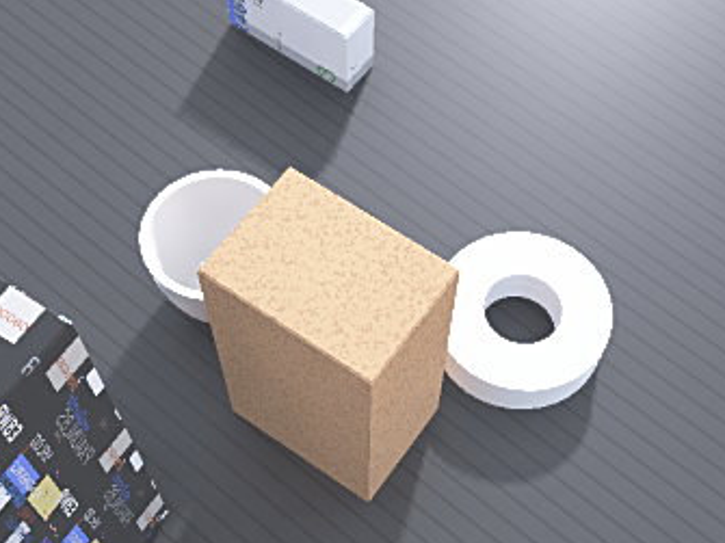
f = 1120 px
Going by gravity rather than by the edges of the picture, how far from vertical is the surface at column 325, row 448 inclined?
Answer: 0 deg
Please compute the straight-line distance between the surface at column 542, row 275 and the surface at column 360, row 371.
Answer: 0.148 m
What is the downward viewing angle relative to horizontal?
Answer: 60 deg
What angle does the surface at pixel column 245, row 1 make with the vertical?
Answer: 0 deg
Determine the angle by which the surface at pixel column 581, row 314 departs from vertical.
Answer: 90 deg
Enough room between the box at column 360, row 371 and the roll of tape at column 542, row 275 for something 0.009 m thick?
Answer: yes
